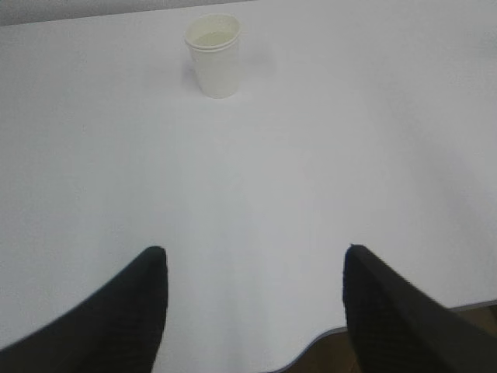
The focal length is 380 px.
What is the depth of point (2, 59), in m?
0.58
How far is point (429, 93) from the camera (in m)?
0.52
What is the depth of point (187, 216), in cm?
40.7
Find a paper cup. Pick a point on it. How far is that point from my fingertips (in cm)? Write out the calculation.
Where the fingertips would meet: pixel (255, 274), depth ~ 12.0 cm
Paper cup: pixel (211, 38), depth ~ 50.2 cm
Ahead = object depth - fingertip depth = 50.2 - 12.0 = 38.2 cm
Right of the fingertips ~ -5.1 cm
Down from the fingertips ~ -20.9 cm
Distance = sqrt(ahead**2 + right**2 + down**2) = sqrt(38.2**2 + (-5.1)**2 + (-20.9)**2) = 43.8 cm
